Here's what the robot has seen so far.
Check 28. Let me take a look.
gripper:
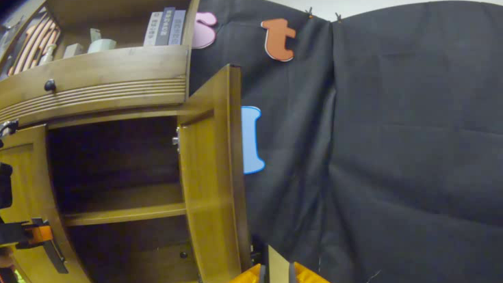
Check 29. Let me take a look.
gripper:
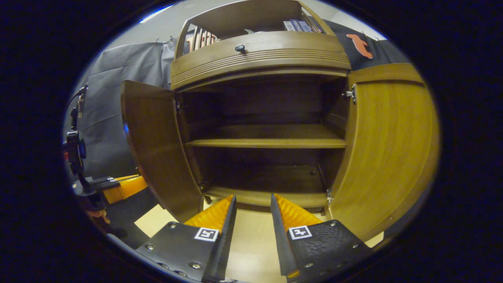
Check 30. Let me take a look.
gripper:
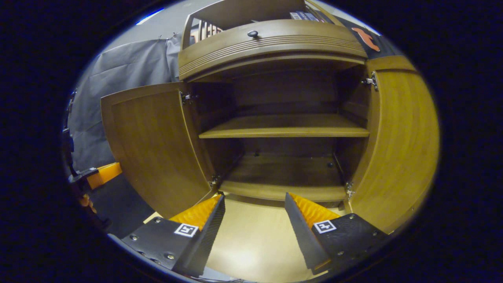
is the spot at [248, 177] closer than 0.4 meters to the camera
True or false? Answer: False
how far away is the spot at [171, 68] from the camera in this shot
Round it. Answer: Around 0.60 meters
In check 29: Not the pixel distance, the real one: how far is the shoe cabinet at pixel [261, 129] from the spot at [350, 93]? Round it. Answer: Around 0.37 meters
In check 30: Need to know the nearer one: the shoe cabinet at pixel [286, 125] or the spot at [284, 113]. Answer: The shoe cabinet at pixel [286, 125]
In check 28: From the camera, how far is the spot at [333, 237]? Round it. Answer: Around 0.97 meters
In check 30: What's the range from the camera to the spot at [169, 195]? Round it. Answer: Around 0.30 meters
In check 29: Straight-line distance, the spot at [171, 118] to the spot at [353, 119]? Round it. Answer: Around 0.52 meters
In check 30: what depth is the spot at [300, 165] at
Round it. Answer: Around 0.61 meters
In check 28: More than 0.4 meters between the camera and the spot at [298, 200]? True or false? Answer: True
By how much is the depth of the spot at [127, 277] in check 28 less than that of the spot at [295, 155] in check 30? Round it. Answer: 0.25 meters
